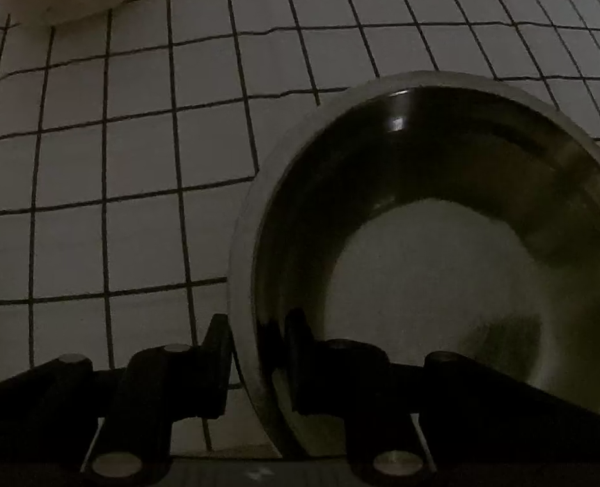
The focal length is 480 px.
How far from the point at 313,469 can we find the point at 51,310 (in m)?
0.18

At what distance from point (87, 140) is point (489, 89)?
0.654 feet

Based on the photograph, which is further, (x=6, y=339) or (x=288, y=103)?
(x=288, y=103)

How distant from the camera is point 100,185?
0.22 meters

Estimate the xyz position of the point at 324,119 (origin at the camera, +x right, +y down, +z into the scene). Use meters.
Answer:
(0.010, -0.047, 0.177)

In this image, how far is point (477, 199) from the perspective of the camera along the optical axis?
0.22 m

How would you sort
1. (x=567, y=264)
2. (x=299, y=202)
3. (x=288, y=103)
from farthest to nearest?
(x=288, y=103) → (x=567, y=264) → (x=299, y=202)

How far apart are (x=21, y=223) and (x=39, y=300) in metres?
0.04

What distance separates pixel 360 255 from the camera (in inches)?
8.11

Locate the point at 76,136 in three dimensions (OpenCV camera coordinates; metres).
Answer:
(-0.118, -0.056, 0.230)

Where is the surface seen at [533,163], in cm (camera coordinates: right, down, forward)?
(11.1, -3.6, 20.5)

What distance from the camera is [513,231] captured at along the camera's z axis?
0.705 feet

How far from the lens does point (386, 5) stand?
0.909 ft

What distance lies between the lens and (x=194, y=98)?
242 mm

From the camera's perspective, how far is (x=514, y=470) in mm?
59

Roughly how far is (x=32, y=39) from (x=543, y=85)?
330 mm

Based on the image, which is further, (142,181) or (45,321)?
(142,181)

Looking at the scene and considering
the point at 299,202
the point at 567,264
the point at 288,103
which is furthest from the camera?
the point at 288,103

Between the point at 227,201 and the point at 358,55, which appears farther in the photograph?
the point at 358,55

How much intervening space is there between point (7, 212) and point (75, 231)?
4.3 cm

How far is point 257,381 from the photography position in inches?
5.45

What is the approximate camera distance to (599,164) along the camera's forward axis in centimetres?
18.5

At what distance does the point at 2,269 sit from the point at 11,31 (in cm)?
16.7
